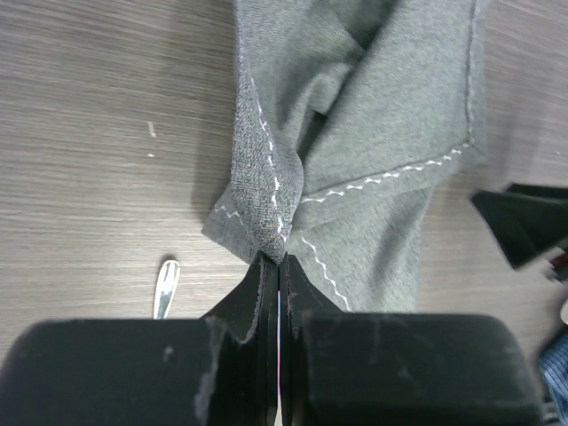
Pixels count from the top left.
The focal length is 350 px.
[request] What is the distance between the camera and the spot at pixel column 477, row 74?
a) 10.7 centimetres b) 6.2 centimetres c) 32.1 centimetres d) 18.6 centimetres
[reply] c
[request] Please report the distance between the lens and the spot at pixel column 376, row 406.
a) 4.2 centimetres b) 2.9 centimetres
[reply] b
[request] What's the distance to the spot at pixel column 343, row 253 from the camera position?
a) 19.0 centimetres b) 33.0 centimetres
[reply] b
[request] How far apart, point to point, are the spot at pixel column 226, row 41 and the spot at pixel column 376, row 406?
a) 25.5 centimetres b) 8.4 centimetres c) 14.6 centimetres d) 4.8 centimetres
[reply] a
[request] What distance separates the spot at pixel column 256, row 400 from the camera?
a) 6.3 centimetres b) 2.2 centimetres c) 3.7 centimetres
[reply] a
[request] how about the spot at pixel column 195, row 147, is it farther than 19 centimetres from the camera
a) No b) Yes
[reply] b
